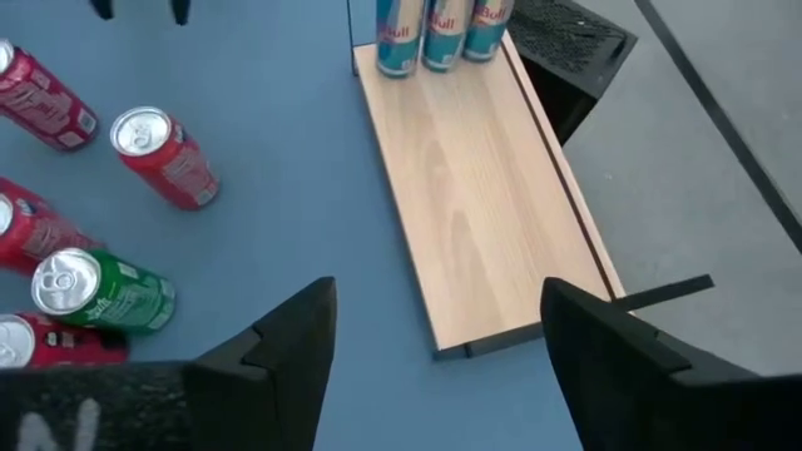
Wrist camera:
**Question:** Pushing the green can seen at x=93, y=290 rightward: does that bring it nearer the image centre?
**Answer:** Yes

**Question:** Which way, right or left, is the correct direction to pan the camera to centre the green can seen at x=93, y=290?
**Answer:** Left

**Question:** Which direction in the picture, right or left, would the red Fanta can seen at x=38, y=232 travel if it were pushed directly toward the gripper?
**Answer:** Right

